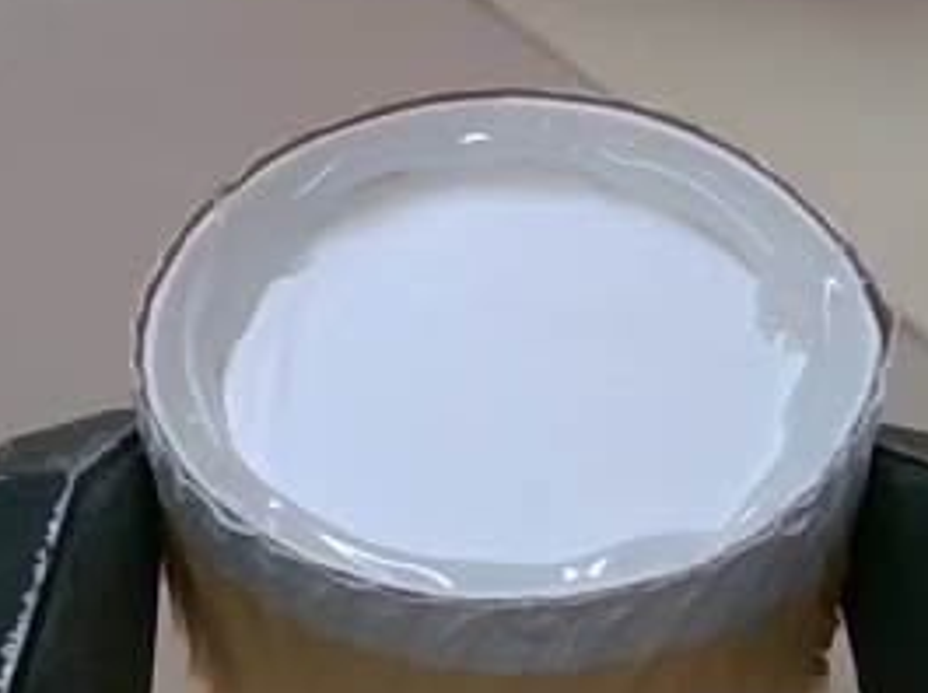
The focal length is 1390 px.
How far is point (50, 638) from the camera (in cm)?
7.0
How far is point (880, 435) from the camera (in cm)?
9.9
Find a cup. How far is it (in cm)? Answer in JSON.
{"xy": [516, 369], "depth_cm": 9.7}
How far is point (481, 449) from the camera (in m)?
0.091
